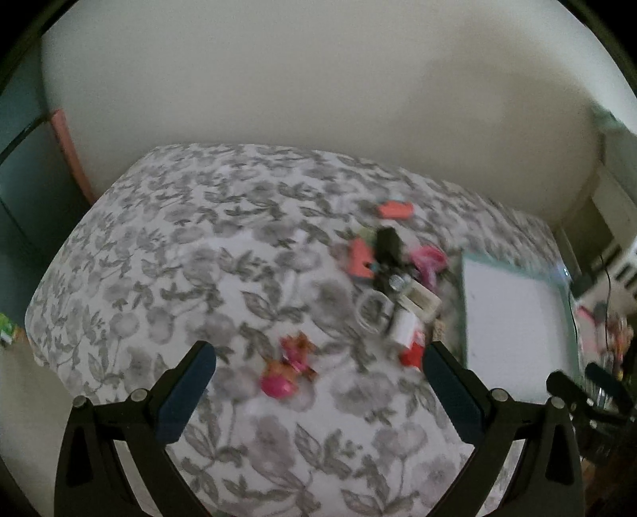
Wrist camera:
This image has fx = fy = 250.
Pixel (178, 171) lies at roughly 516 millimetres from the camera.
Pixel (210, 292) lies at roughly 329 millimetres from the camera.
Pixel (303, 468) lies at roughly 208 millimetres from the camera.
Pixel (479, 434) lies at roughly 54 millimetres from the camera.
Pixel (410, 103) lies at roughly 426 millimetres from the camera.
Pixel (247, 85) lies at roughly 472 millimetres from the camera.
